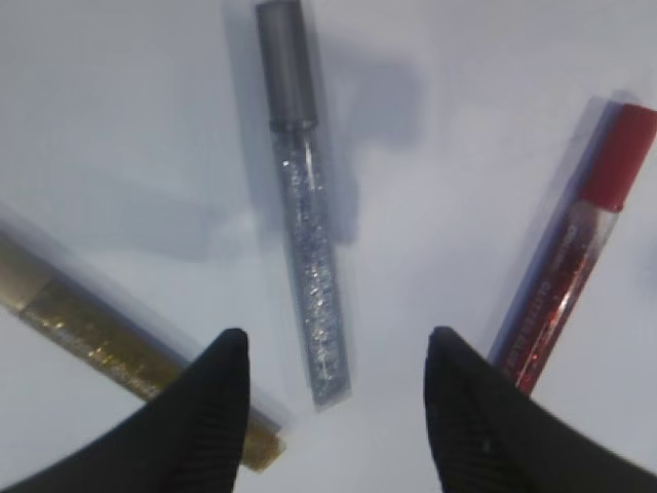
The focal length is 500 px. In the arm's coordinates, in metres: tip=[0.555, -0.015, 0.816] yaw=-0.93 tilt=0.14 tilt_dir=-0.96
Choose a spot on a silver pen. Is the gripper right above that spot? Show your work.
Silver pen: at (308, 236)
Going straight down, the gripper lands at: (318, 281)
Offset right in the image ~ -0.003 m
Offset up in the image ~ 0.015 m
Image right, in the arm's axes = (cos(yaw), sin(yaw)) = (cos(-0.93), sin(-0.93)) = (0.598, -0.802)
Image up, in the arm's axes = (-sin(yaw), cos(yaw)) = (0.802, 0.598)
Move = offset right * image right + offset up * image up = -0.003 * (0.598, -0.802) + 0.015 * (0.802, 0.598) = (0.010, 0.011) m
New position = tip + move = (0.555, -0.015) + (0.010, 0.011) = (0.565, -0.004) m
Length of the move = sqrt(0.010**2 + 0.011**2) = 0.015 m
Lined up (within 0.02 m)? 0.015 < 0.02, so yes
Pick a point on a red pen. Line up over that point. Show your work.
Red pen: at (575, 256)
Going straight down, the gripper lands at: (318, 281)
Offset right in the image ~ 0.087 m
Offset up in the image ~ 0.003 m
Image right, in the arm's axes = (cos(yaw), sin(yaw)) = (cos(-0.93), sin(-0.93)) = (0.598, -0.802)
Image up, in the arm's axes = (-sin(yaw), cos(yaw)) = (0.802, 0.598)
Move = offset right * image right + offset up * image up = 0.087 * (0.598, -0.802) + 0.003 * (0.802, 0.598) = (0.054, -0.068) m
New position = tip + move = (0.555, -0.015) + (0.054, -0.068) = (0.609, -0.083) m
Length of the move = sqrt(0.054**2 + (-0.068)**2) = 0.087 m
Lined up before moving (within 0.02 m)? 0.087 >= 0.02, so no
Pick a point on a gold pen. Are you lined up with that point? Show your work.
Gold pen: at (92, 328)
Going straight down, the gripper lands at: (318, 281)
Offset right in the image ~ -0.067 m
Offset up in the image ~ -0.008 m
Image right, in the arm's axes = (cos(yaw), sin(yaw)) = (cos(-0.93), sin(-0.93)) = (0.598, -0.802)
Image up, in the arm's axes = (-sin(yaw), cos(yaw)) = (0.802, 0.598)
Move = offset right * image right + offset up * image up = -0.067 * (0.598, -0.802) + (-0.008) * (0.802, 0.598) = (-0.046, 0.049) m
New position = tip + move = (0.555, -0.015) + (-0.046, 0.049) = (0.509, 0.034) m
Length of the move = sqrt((-0.046)**2 + 0.049**2) = 0.067 m
Lined up (within 0.02 m)? 0.067 >= 0.02, so no
